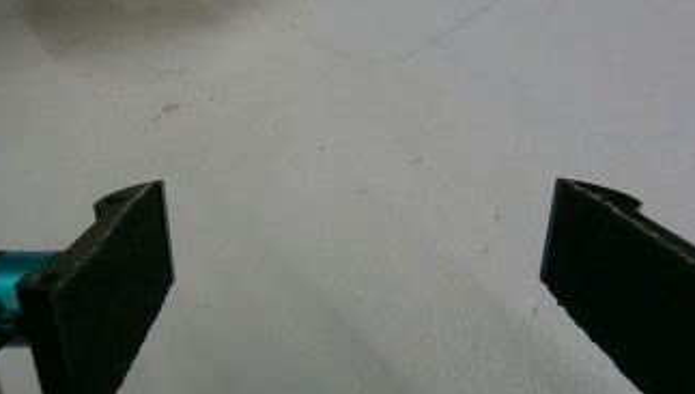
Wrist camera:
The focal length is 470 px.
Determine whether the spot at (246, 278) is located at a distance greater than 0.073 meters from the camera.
Yep.

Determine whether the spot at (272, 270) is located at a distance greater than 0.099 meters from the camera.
Yep.

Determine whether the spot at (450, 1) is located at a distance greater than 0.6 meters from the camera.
Nope.

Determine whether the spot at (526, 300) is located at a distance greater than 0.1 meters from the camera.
Yep.

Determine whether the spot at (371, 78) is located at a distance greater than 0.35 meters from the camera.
Nope.

